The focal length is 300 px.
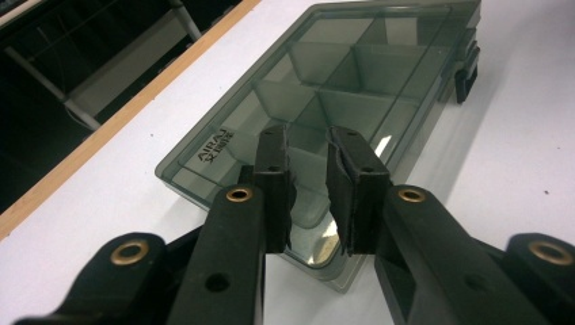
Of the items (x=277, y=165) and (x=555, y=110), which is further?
(x=555, y=110)

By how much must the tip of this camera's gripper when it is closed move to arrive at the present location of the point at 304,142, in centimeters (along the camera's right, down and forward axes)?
(0.1, -1.5, 8.3)

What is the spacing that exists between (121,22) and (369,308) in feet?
6.499

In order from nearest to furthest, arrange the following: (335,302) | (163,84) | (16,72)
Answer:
(335,302) → (163,84) → (16,72)

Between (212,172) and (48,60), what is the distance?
5.596ft

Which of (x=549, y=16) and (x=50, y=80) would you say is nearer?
(x=549, y=16)

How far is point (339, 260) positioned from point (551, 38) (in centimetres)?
22.1

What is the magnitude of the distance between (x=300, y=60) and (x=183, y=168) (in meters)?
0.132

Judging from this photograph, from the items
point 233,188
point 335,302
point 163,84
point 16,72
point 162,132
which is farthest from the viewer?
point 16,72

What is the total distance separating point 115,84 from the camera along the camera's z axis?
1.550 m

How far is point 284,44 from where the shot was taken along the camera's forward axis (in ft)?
0.796

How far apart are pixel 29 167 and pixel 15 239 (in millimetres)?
1249

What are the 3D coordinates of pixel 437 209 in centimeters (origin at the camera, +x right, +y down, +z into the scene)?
(3.6, 1.1, 7.0)

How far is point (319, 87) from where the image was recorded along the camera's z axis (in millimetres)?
191

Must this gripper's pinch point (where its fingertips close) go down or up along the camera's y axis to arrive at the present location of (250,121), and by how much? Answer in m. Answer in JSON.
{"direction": "up", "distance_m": 0.035}

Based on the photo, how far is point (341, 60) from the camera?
0.218 metres

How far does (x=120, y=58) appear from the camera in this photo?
5.161 ft

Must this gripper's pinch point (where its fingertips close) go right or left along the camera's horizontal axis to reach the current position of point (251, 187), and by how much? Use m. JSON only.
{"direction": "left", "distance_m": 0.020}

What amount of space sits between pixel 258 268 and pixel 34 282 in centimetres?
27.6

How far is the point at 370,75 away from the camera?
0.212 m

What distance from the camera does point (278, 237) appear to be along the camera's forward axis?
90 mm

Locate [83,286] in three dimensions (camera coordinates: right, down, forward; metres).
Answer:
(-0.038, 0.023, 0.054)

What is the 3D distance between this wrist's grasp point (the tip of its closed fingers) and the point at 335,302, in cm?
7.8

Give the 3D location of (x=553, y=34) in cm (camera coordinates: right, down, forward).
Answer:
(18.6, -8.9, 20.4)

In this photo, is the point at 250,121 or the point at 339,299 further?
the point at 250,121

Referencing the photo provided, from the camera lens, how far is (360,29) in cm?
22.6

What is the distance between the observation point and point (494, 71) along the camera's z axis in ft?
0.662
